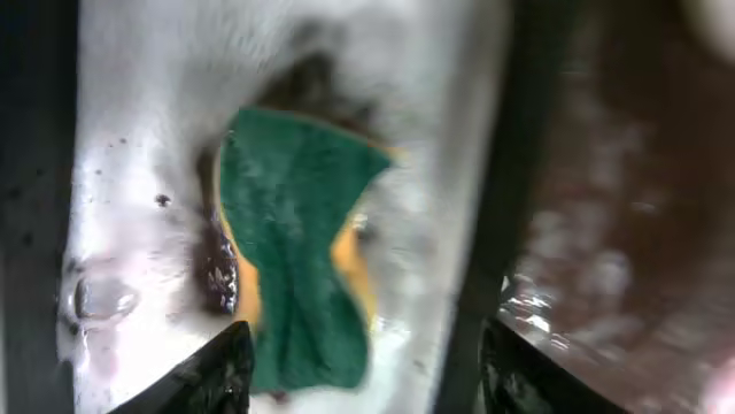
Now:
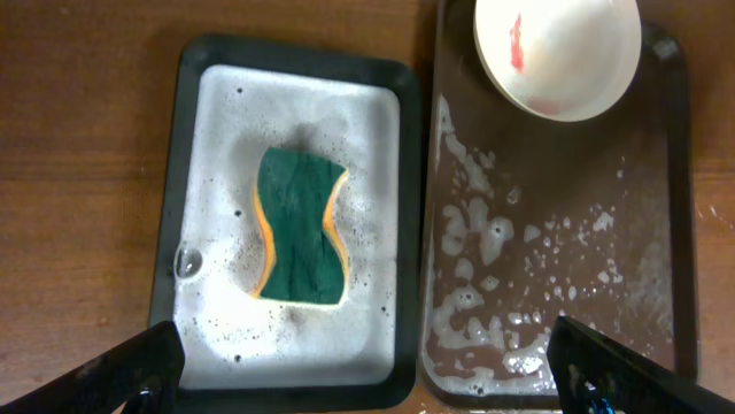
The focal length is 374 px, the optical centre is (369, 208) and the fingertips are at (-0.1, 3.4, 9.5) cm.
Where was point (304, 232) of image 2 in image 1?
[307, 275]
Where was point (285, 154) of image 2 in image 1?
[278, 125]
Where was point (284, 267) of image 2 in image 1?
[273, 339]
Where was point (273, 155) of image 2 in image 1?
[254, 126]
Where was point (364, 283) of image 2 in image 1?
[395, 330]
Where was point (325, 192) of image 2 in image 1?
[348, 205]
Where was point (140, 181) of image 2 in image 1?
out of view
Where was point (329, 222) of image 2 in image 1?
[350, 260]
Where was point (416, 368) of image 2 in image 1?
out of view
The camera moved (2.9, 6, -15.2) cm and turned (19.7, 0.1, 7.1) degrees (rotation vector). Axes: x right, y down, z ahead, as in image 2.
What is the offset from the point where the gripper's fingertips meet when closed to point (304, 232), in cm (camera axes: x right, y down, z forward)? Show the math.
Same point in image 1: (307, 275)
Lens distortion: small
Without the rotation = (307, 275) rotated by (-19.7, -0.1, -7.1) degrees = (316, 431)
Parallax in y = 431 - 232 = 199 px
Pixels from centre = 431 - 208 = 223 px
Depth = (focal length * move down - pixels from centre * move ahead) / parallax = (374 * 6 - 223 * (-15.2)) / 199 = (2244 - (-3389.6)) / 199 = 5633.6 / 199 = 28.3 cm
Right of the camera = (x - centre x) * depth / focal length = (304 - 369) * 28.3 / 374 = -4.9 cm
Down from the camera = (y - centre y) * depth / focal length = (232 - 208) * 28.3 / 374 = 1.8 cm
From the fingertips = (right, down, depth) - fingertips = (-4.9, 1.8, 28.3) - (-0.1, 3.4, 9.5) = (-4.8, -1.6, 18.8) cm
Between the fingers? no
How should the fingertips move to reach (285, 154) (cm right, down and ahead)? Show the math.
Same point in image 1: (278, 125)
Lens distortion: small
Without the rotation = (278, 125) rotated by (-19.7, -0.1, -7.1) degrees = (277, 267)
Parallax in y = 267 - 154 = 113 px
Pixels from centre = 267 - 208 = 59 px
Depth = (focal length * move down - pixels from centre * move ahead) / parallax = (374 * 6 - 59 * (-15.2)) / 113 = (2244 - (-896.8)) / 113 = 3140.8 / 113 = 27.8 cm
Right of the camera = (x - centre x) * depth / focal length = (285 - 369) * 27.8 / 374 = -6.2 cm
Down from the camera = (y - centre y) * depth / focal length = (154 - 208) * 27.8 / 374 = -4.0 cm
From the fingertips = (right, down, depth) - fingertips = (-6.2, -4.0, 27.8) - (-0.1, 3.4, 9.5) = (-6.1, -7.4, 18.3) cm
Between the fingers? no
